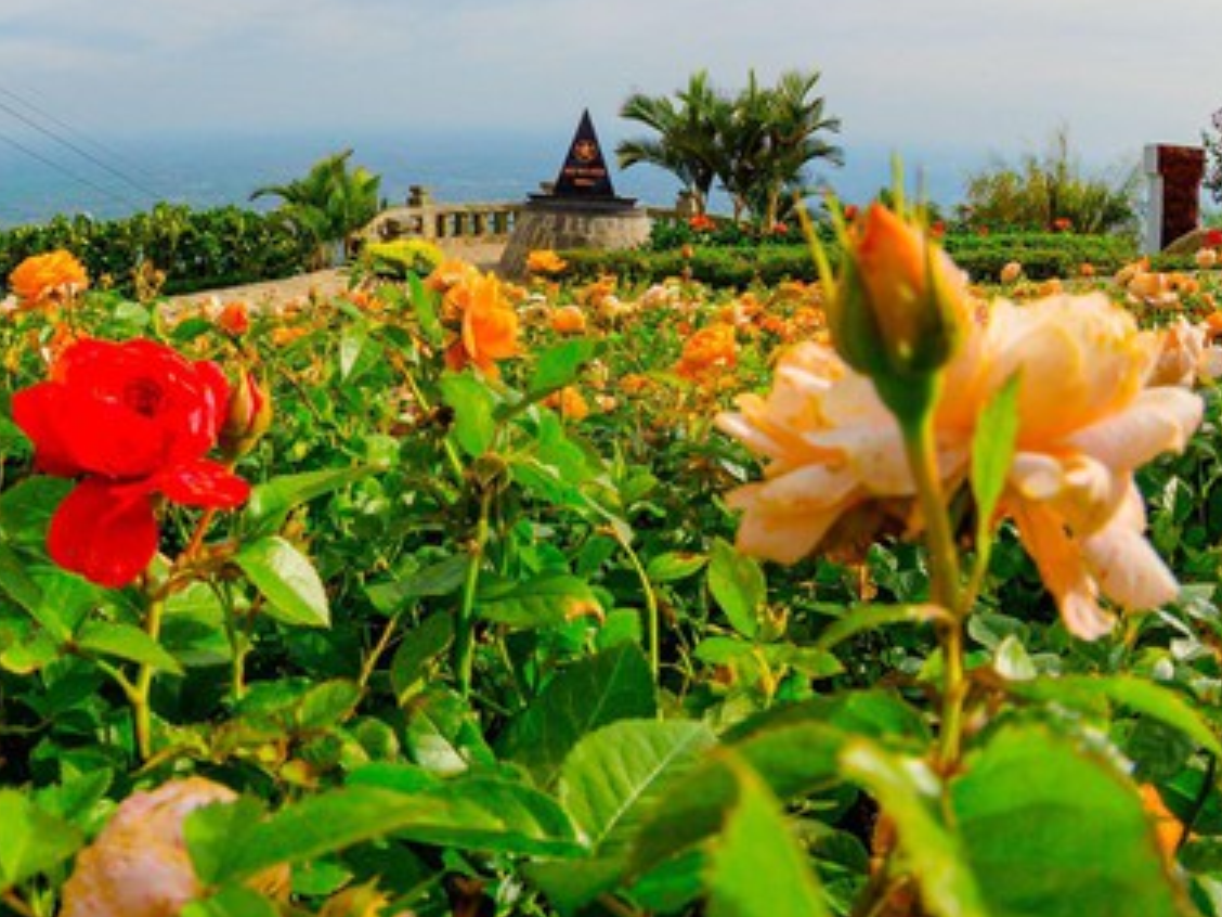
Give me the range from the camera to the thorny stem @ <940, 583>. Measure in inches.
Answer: About 15.4 inches.
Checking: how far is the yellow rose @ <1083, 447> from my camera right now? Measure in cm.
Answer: About 39.8 centimeters.
